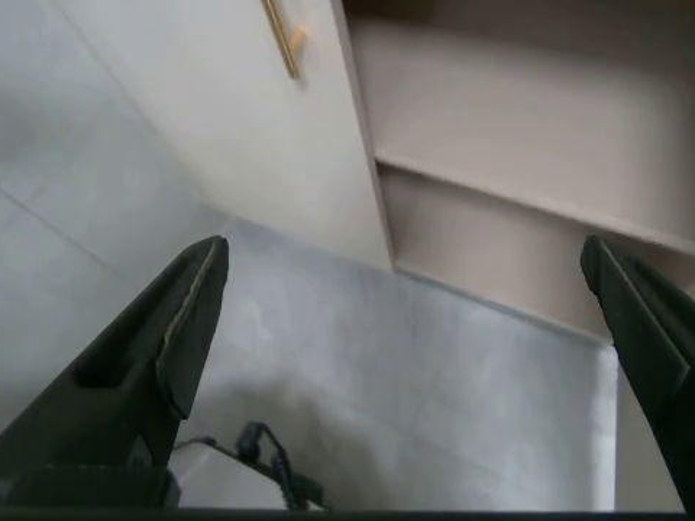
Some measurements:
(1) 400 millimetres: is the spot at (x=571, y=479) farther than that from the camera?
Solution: Yes.
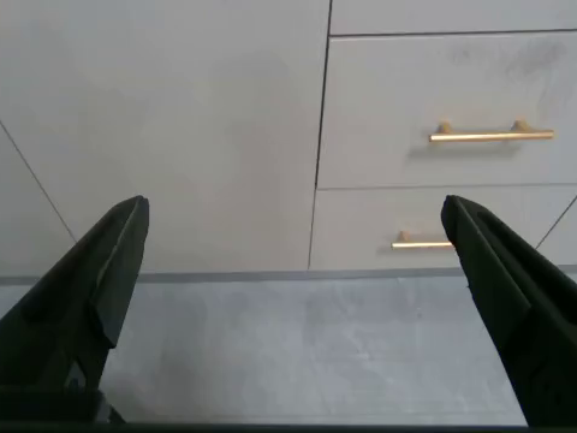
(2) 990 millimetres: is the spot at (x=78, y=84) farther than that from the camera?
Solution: No.
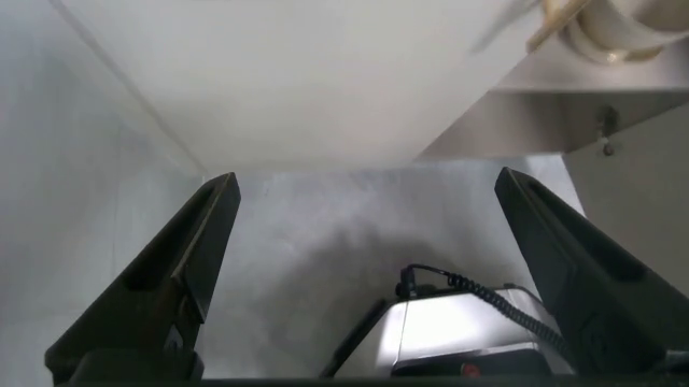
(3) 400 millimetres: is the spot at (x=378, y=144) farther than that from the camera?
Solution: Yes.
